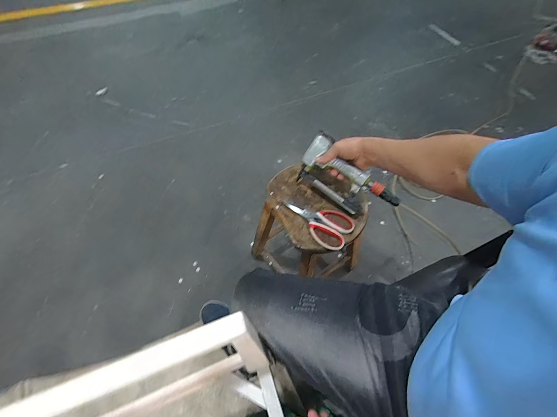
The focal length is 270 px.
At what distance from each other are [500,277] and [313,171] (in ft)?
1.60

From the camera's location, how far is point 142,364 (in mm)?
358

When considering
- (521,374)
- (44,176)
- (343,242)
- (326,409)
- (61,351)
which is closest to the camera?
(521,374)

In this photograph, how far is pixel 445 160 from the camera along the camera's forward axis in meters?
0.44

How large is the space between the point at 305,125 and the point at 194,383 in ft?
3.94

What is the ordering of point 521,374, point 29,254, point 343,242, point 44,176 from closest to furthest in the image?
point 521,374 → point 343,242 → point 29,254 → point 44,176

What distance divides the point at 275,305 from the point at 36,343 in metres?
0.96

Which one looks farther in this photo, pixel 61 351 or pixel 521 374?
pixel 61 351

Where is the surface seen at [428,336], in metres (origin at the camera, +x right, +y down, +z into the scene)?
(0.220, 0.189, 0.397)

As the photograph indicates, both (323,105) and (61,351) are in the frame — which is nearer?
(61,351)

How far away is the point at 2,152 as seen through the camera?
4.519ft

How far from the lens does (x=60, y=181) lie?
4.116 ft

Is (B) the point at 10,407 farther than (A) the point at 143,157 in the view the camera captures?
No

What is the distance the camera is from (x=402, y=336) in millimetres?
418

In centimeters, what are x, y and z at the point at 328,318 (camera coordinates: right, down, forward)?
(8.3, 18.5, 45.3)

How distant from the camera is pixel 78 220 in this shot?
1.17 metres

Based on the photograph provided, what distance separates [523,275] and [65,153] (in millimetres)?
1751

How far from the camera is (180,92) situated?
4.790 feet

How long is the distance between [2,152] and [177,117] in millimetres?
886

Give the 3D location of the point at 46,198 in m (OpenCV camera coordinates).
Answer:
(-1.049, -0.047, 1.219)

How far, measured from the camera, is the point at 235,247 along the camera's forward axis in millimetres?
1129

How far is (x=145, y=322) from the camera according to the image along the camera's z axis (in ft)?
3.11

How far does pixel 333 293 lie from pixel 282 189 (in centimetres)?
32.8
